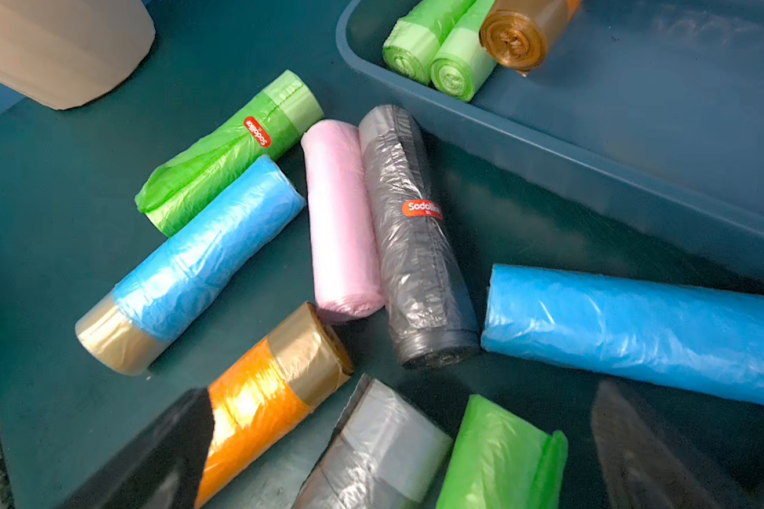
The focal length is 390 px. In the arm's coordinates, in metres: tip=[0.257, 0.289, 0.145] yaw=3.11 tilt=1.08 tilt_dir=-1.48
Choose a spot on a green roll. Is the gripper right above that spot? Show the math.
Green roll: pixel (500, 493)
Going straight down, the gripper lands at: (447, 453)
Gap right in the picture ≈ 0.021 m
Gap up in the picture ≈ -0.013 m
Picture right, in the arm's axes = (cos(yaw), sin(yaw)) = (cos(3.11), sin(3.11)) = (-1.000, 0.032)
Picture up, in the arm's axes = (-sin(yaw), cos(yaw)) = (-0.032, -1.000)
Move = gap right × picture right + gap up × picture up = 0.021 × (-1.000, 0.032) + (-0.013) × (-0.032, -1.000) = (-0.021, 0.014) m
Goal = tip + move = (0.257, 0.289) + (-0.021, 0.014) = (0.236, 0.303) m
Distance to move = √((-0.021)² + 0.014²) = 0.025 m
Lined up (within 0.02 m)? 0.025 ≥ 0.02, so no
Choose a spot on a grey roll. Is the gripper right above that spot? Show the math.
Grey roll: pixel (435, 331)
Going straight down, the gripper lands at: (447, 453)
Gap right in the picture ≈ -0.001 m
Gap up in the picture ≈ 0.048 m
Picture right, in the arm's axes = (cos(yaw), sin(yaw)) = (cos(3.11), sin(3.11)) = (-1.000, 0.032)
Picture up, in the arm's axes = (-sin(yaw), cos(yaw)) = (-0.032, -1.000)
Move = gap right × picture right + gap up × picture up = -0.001 × (-1.000, 0.032) + 0.048 × (-0.032, -1.000) = (-0.001, -0.048) m
Goal = tip + move = (0.257, 0.289) + (-0.001, -0.048) = (0.256, 0.241) m
Distance to move = √((-0.001)² + (-0.048)²) = 0.048 m
Lined up (within 0.02 m)? 0.048 ≥ 0.02, so no
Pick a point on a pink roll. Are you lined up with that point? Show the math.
Pink roll: pixel (342, 234)
Going straight down, the gripper lands at: (447, 453)
Gap right in the picture ≈ -0.055 m
Gap up in the picture ≈ 0.108 m
Picture right, in the arm's axes = (cos(yaw), sin(yaw)) = (cos(3.11), sin(3.11)) = (-1.000, 0.032)
Picture up, in the arm's axes = (-sin(yaw), cos(yaw)) = (-0.032, -1.000)
Move = gap right × picture right + gap up × picture up = -0.055 × (-1.000, 0.032) + 0.108 × (-0.032, -1.000) = (0.052, -0.110) m
Goal = tip + move = (0.257, 0.289) + (0.052, -0.110) = (0.309, 0.179) m
Distance to move = √(0.052² + (-0.110)²) = 0.122 m
Lined up (within 0.02 m)? 0.122 ≥ 0.02, so no
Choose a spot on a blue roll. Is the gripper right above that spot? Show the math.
Blue roll: pixel (149, 309)
Going straight down, the gripper lands at: (447, 453)
Gap right in the picture ≈ -0.179 m
Gap up in the picture ≈ 0.071 m
Picture right, in the arm's axes = (cos(yaw), sin(yaw)) = (cos(3.11), sin(3.11)) = (-1.000, 0.032)
Picture up, in the arm's axes = (-sin(yaw), cos(yaw)) = (-0.032, -1.000)
Move = gap right × picture right + gap up × picture up = -0.179 × (-1.000, 0.032) + 0.071 × (-0.032, -1.000) = (0.177, -0.077) m
Goal = tip + move = (0.257, 0.289) + (0.177, -0.077) = (0.434, 0.212) m
Distance to move = √(0.177² + (-0.077)²) = 0.193 m
Lined up (within 0.02 m)? 0.193 ≥ 0.02, so no
